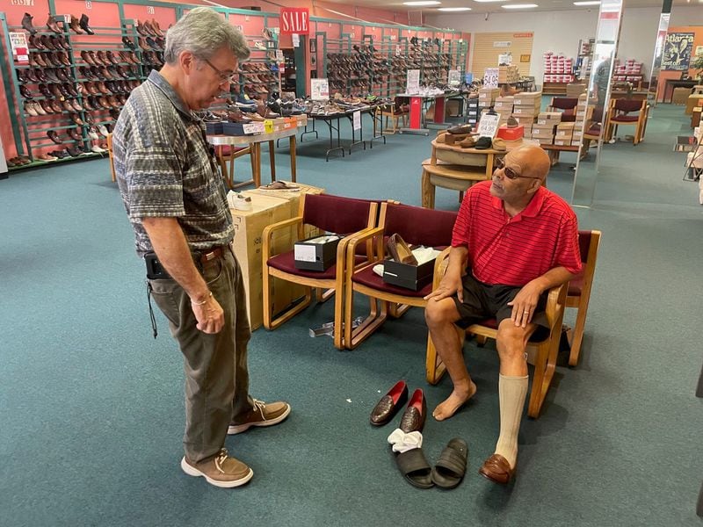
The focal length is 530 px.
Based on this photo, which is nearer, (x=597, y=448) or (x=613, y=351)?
(x=597, y=448)

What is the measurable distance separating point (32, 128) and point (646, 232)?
27.5 feet

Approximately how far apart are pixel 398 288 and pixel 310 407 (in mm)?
753

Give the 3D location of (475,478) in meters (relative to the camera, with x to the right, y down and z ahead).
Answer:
(0.50, 0.86, 2.14)

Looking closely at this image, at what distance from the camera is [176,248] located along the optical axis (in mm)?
1534

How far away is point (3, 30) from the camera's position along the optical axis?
24.0ft

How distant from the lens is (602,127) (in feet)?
17.6

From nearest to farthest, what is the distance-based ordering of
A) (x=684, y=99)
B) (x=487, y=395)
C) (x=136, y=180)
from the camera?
(x=136, y=180) → (x=487, y=395) → (x=684, y=99)

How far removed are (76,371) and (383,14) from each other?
63.9ft

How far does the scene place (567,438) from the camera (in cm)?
237

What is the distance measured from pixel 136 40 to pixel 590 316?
8476 mm

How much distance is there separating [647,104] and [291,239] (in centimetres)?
984

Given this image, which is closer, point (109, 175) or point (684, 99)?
point (109, 175)

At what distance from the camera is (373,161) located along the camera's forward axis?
8531mm

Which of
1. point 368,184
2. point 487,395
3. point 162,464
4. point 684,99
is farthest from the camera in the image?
point 684,99

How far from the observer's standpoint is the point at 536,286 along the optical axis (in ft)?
7.55

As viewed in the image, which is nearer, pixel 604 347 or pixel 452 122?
pixel 604 347

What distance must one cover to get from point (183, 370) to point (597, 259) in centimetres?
341

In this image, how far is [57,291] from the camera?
3.82 m

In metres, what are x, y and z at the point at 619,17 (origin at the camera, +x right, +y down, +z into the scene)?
(2.57, -2.36, 5.10)

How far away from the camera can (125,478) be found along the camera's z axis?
212 cm

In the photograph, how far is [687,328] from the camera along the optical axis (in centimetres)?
332

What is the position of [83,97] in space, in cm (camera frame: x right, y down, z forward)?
(-419, -260, 831)
